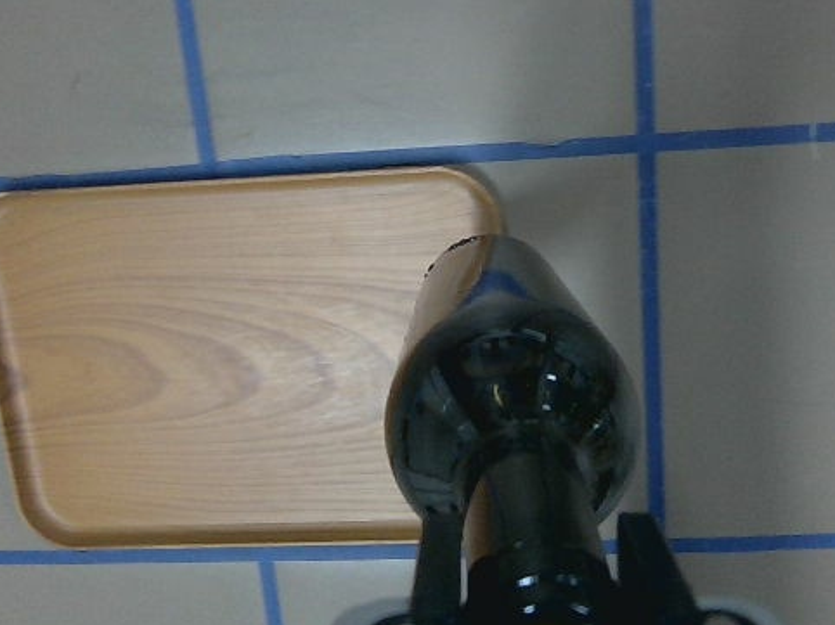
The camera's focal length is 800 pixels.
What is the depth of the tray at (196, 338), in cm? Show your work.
Actual size ≈ 22.3 cm
Edges: (231, 181), (251, 541)
Size in the image = √((251 − 231)² + (541 − 181)²) = 361 px
Distance from the camera = focal length × actual size / size in the image = 800 × 22.3 / 361 = 49.4 cm
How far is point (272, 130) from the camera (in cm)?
44.4
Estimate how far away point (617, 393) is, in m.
0.23
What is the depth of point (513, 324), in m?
0.23
